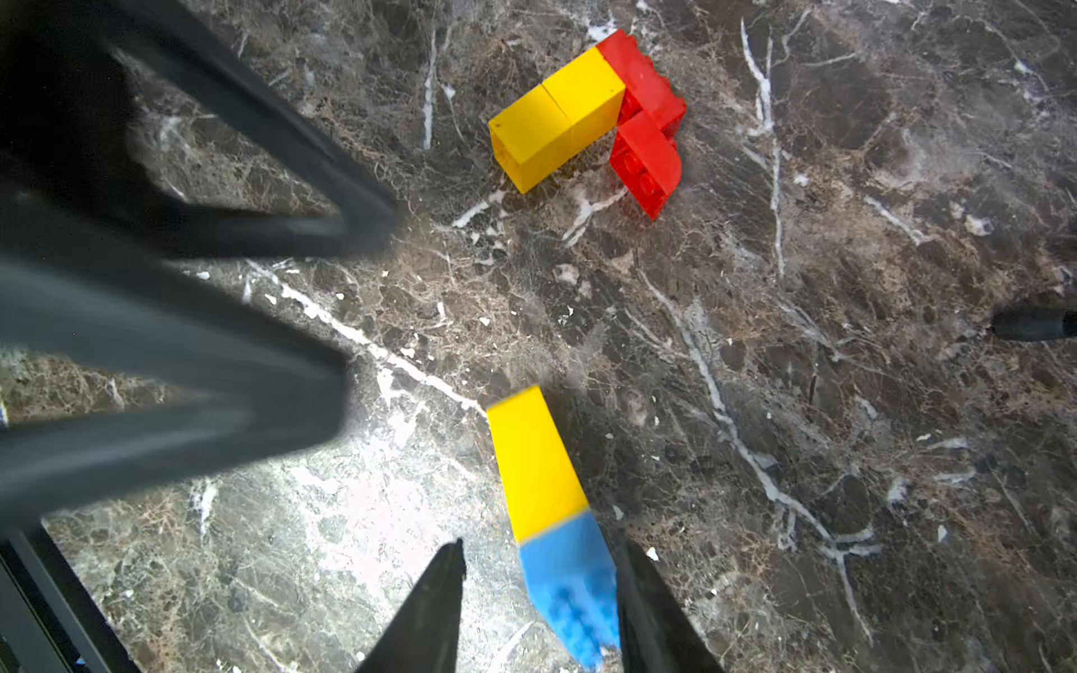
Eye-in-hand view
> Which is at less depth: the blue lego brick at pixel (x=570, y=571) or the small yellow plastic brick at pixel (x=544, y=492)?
the blue lego brick
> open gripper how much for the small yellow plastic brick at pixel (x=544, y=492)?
1.2 inches
